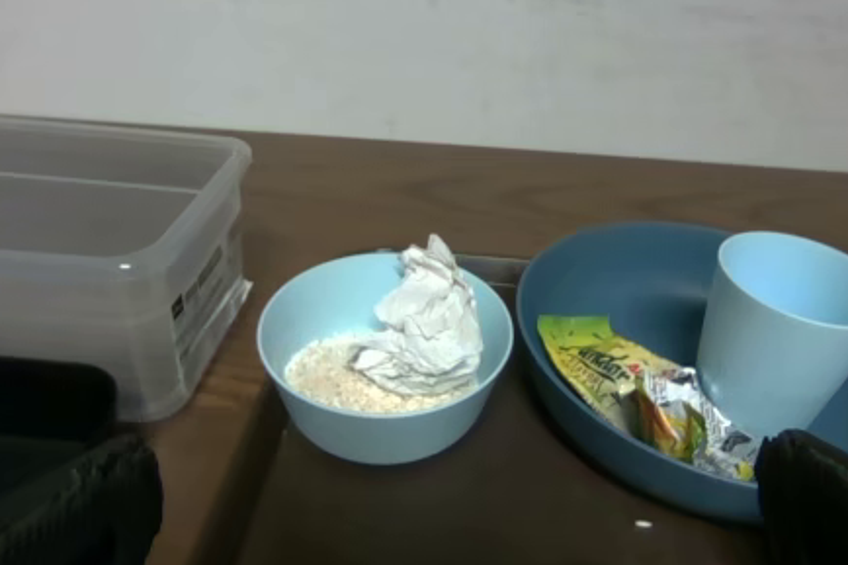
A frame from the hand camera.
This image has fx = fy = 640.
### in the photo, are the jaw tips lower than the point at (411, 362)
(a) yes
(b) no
(a)

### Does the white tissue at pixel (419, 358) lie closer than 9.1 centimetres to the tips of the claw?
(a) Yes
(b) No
(b)

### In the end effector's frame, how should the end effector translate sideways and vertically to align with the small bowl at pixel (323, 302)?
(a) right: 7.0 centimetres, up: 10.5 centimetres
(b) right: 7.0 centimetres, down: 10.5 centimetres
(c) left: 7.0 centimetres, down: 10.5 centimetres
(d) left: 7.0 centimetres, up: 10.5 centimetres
(c)

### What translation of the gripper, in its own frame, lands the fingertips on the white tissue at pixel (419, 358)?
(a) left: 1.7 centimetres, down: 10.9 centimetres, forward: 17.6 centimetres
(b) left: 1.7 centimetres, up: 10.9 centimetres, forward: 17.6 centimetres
(a)

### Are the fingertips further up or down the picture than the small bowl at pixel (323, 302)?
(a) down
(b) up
(a)

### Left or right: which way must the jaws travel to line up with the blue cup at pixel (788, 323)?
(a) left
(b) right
(b)

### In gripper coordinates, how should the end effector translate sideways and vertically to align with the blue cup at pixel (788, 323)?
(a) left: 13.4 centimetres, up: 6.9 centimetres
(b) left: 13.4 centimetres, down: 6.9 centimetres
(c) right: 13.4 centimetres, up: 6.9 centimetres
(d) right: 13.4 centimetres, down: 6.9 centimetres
(d)

